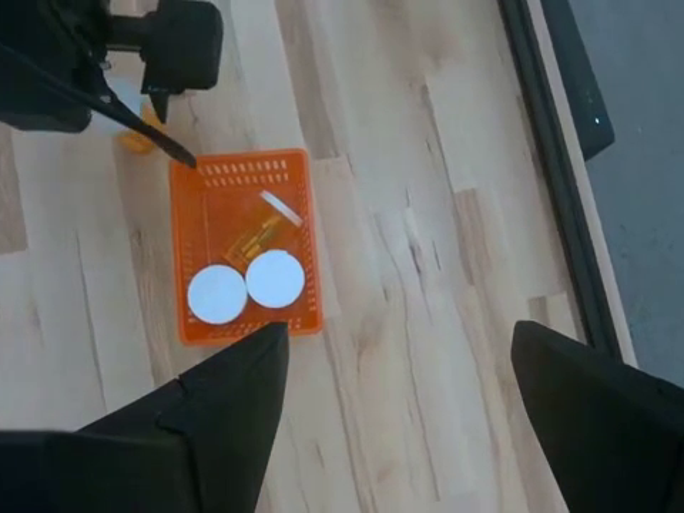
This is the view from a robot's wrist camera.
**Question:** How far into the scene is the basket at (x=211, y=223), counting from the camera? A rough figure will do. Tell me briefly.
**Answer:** It's roughly 429 millimeters from the lens.

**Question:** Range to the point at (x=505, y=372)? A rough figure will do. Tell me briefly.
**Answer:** I'd say 431 millimeters.

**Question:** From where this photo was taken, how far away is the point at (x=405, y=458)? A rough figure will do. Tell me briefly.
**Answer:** Close to 417 millimeters.

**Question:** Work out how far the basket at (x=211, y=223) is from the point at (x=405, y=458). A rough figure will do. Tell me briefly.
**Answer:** About 278 millimeters, straight-line.

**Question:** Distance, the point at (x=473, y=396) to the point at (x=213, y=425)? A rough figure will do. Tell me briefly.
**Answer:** Close to 402 millimeters.

